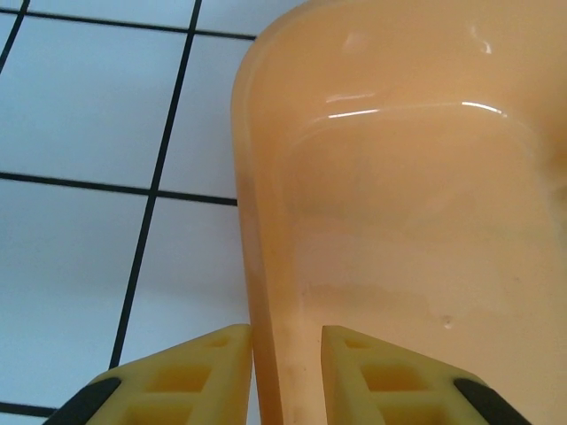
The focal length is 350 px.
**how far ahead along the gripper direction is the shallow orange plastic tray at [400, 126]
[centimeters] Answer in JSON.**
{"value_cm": 11.7}

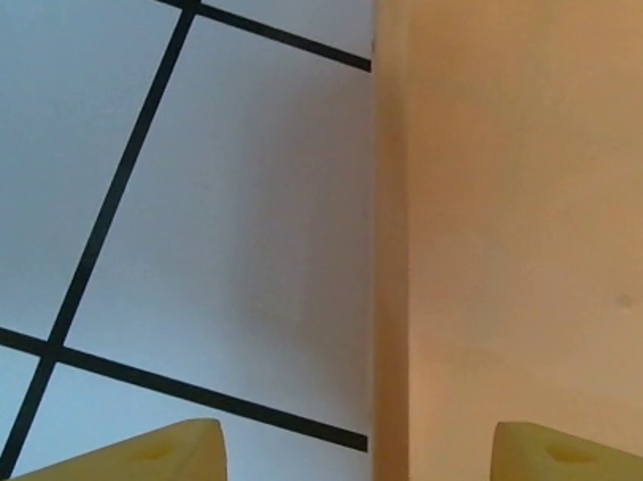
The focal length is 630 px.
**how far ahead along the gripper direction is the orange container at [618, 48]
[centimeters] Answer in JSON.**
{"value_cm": 12.8}

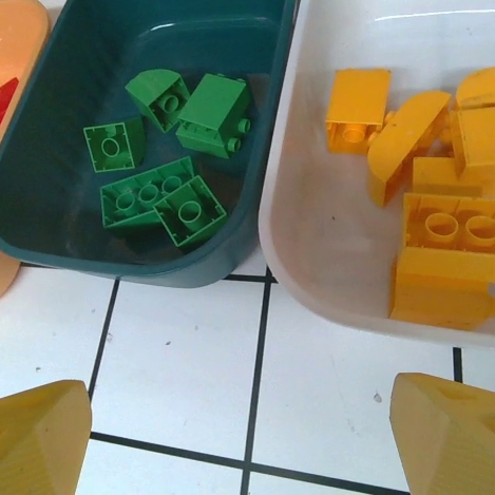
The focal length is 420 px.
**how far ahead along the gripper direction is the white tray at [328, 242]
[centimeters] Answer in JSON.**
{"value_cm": 14.9}

